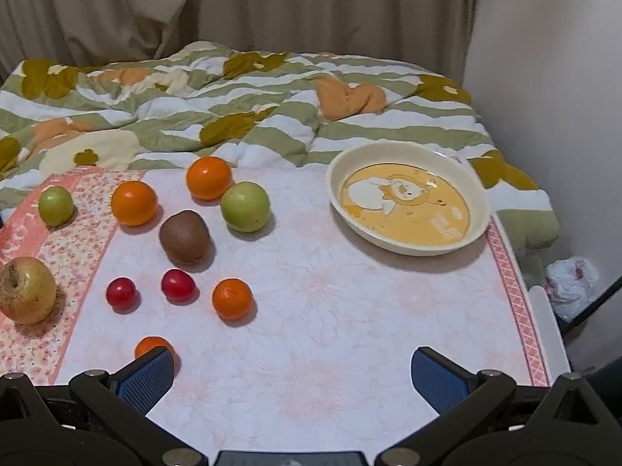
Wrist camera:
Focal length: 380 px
Q: Which side of the brown kiwi is the yellowish apple not on, left or right?
A: Right
Q: Imagine a barrier running down the left edge of the frame. Which would be nearer to it sideways, the brown kiwi or the yellowish apple?
A: The yellowish apple
